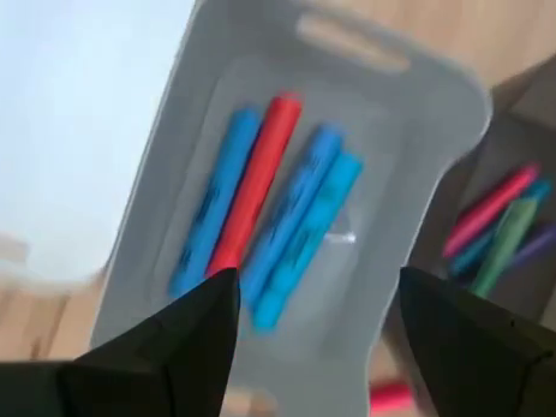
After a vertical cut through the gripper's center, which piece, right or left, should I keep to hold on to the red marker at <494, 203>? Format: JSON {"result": "right"}
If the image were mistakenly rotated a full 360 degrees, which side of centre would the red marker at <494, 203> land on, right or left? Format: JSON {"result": "right"}
